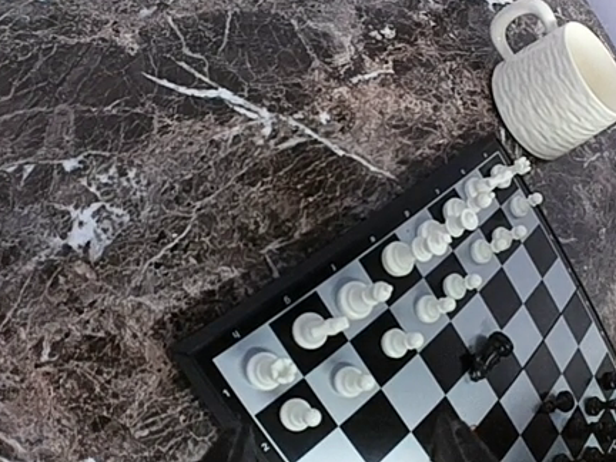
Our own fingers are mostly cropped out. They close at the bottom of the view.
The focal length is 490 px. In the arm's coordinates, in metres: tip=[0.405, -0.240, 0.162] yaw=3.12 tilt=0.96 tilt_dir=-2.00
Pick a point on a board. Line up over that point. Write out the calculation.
Board: at (197, 350)
Going straight down, the gripper lands at: (193, 415)
Error right in the image ≈ -0.004 m
Error up in the image ≈ 0.031 m
Image right, in the arm's axes = (cos(yaw), sin(yaw)) = (cos(3.12), sin(3.12)) = (-1.000, 0.022)
Image up, in the arm's axes = (-sin(yaw), cos(yaw)) = (-0.022, -1.000)
Move = error right * image right + error up * image up = -0.004 * (-1.000, 0.022) + 0.031 * (-0.022, -1.000) = (0.003, -0.031) m
New position = tip + move = (0.405, -0.240) + (0.003, -0.031) = (0.408, -0.271) m
Length of the move = sqrt(0.003^2 + (-0.031)^2) = 0.031 m
Lined up before the move (within 0.02 m)? 0.031 >= 0.02, so no
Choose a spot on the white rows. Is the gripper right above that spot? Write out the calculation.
White rows: at (418, 257)
Going straight down, the gripper lands at: (193, 415)
Error right in the image ≈ 0.121 m
Error up in the image ≈ 0.091 m
Image right, in the arm's axes = (cos(yaw), sin(yaw)) = (cos(3.12), sin(3.12)) = (-1.000, 0.022)
Image up, in the arm's axes = (-sin(yaw), cos(yaw)) = (-0.022, -1.000)
Move = error right * image right + error up * image up = 0.121 * (-1.000, 0.022) + 0.091 * (-0.022, -1.000) = (-0.123, -0.088) m
New position = tip + move = (0.405, -0.240) + (-0.123, -0.088) = (0.282, -0.328) m
Length of the move = sqrt((-0.123)^2 + (-0.088)^2) = 0.151 m
Lined up (within 0.02 m)? 0.151 >= 0.02, so no
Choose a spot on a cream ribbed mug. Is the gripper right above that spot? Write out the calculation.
Cream ribbed mug: at (558, 89)
Going straight down, the gripper lands at: (193, 415)
Error right in the image ≈ 0.236 m
Error up in the image ≈ 0.223 m
Image right, in the arm's axes = (cos(yaw), sin(yaw)) = (cos(3.12), sin(3.12)) = (-1.000, 0.022)
Image up, in the arm's axes = (-sin(yaw), cos(yaw)) = (-0.022, -1.000)
Move = error right * image right + error up * image up = 0.236 * (-1.000, 0.022) + 0.223 * (-0.022, -1.000) = (-0.241, -0.218) m
New position = tip + move = (0.405, -0.240) + (-0.241, -0.218) = (0.164, -0.458) m
Length of the move = sqrt((-0.241)^2 + (-0.218)^2) = 0.325 m
Lined up (within 0.02 m)? 0.325 >= 0.02, so no
